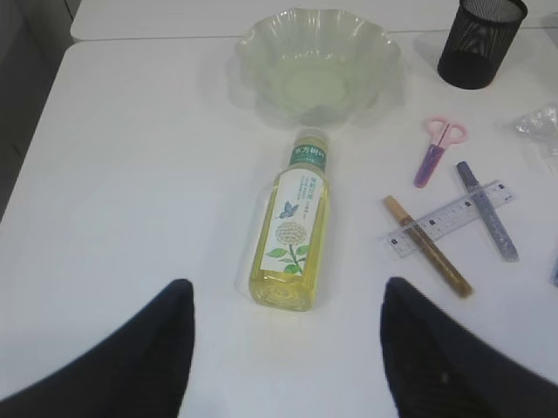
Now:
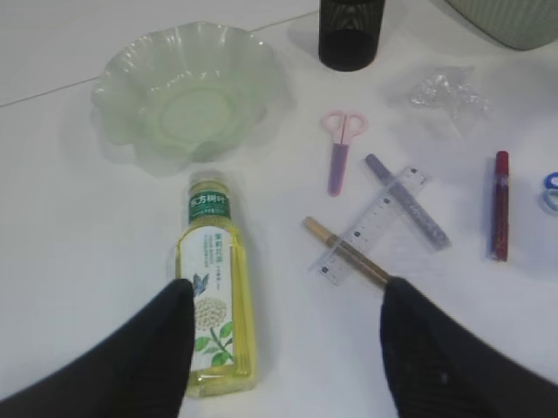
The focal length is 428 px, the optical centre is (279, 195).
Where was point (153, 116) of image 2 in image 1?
[278, 79]
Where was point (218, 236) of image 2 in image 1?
[313, 179]
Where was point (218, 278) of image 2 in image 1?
[306, 210]
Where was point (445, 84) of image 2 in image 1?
[553, 120]
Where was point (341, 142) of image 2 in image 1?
[438, 145]
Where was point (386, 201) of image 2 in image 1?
[467, 204]
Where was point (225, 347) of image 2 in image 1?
[298, 262]
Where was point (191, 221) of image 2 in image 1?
[292, 164]
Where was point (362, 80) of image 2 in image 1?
[473, 99]
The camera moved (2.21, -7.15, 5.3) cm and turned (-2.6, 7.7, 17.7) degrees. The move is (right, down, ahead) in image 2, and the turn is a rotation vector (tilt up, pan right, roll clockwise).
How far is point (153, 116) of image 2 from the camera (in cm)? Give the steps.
Match in image 1: (278, 79)
Lens distortion: small
With the camera's turn undone = (278, 79) rotated by (2.6, -7.7, -17.7) degrees = (181, 71)
Disparity in y = 71 − 116 = -45 px
Pixels from centre = 71 − 195 = -124 px
Depth = (focal length × move down − pixels from centre × move ahead) ÷ disparity = (428 × (-7.15) − (-124) × 5.3) ÷ (-45) = (-3060.2 − (-657.2)) ÷ (-45) = -2403 ÷ (-45) = 53.4 cm
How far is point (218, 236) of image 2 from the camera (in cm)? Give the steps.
Match in image 1: (313, 179)
Lens distortion: small
With the camera's turn undone = (313, 179) rotated by (2.6, -7.7, -17.7) degrees = (247, 159)
Disparity in y = 159 − 236 = -77 px
Pixels from centre = 159 − 195 = -36 px
Depth = (focal length × move down − pixels from centre × move ahead) ÷ disparity = (428 × (-7.15) − (-36) × 5.3) ÷ (-77) = (-3060.2 − (-190.8)) ÷ (-77) = -2869.4 ÷ (-77) = 37.3 cm
